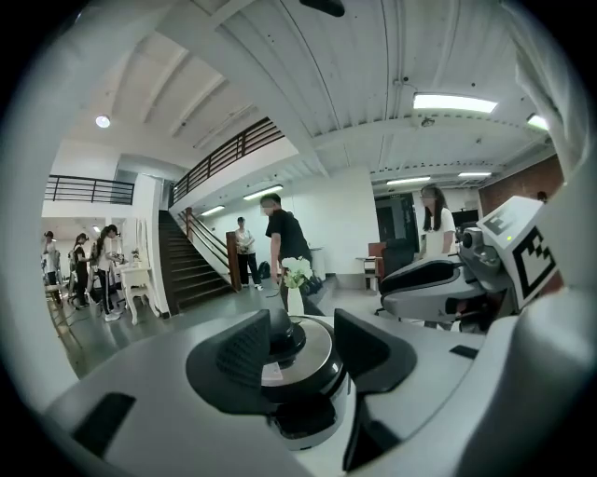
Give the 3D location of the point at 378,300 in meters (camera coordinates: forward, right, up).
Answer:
(2.161, 1.340, -1.042)

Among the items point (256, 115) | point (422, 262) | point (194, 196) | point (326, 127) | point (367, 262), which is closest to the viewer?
point (422, 262)

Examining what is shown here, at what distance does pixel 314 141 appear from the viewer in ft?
6.52

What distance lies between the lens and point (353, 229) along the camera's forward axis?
304.3 cm

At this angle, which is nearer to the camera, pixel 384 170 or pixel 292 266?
pixel 292 266

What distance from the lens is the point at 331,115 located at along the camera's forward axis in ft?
5.08

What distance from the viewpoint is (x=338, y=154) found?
2568 mm

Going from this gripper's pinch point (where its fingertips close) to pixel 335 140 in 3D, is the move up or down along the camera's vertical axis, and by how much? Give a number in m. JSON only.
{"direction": "up", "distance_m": 1.598}

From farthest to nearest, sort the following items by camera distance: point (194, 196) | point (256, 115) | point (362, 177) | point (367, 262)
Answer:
1. point (256, 115)
2. point (194, 196)
3. point (362, 177)
4. point (367, 262)

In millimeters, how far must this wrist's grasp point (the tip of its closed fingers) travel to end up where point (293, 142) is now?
2243

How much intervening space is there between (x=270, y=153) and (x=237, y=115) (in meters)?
4.18

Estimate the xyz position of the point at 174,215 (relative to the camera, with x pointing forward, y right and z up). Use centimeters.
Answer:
(407.3, -455.9, 90.4)

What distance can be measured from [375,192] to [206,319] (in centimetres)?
553.6

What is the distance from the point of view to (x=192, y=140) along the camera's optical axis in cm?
474.1

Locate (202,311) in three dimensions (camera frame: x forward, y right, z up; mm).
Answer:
(1793, -1517, -1106)

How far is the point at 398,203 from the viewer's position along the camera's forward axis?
5.38 metres

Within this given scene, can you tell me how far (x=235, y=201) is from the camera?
174.51 inches

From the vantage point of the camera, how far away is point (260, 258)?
13.254ft

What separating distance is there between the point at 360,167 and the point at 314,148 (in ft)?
4.88

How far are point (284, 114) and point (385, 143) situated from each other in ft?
6.76

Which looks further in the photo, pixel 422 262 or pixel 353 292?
pixel 353 292

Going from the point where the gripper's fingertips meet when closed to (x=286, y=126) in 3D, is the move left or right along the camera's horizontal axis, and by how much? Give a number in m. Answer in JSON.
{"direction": "left", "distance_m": 0.181}

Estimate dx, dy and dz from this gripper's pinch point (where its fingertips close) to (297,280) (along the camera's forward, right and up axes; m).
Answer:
(0.506, -0.025, -0.128)

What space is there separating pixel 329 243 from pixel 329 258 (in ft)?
1.15

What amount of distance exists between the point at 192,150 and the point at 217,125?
6.092 feet

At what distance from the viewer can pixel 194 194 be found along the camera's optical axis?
3400 mm

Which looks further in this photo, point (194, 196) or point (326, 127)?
point (194, 196)
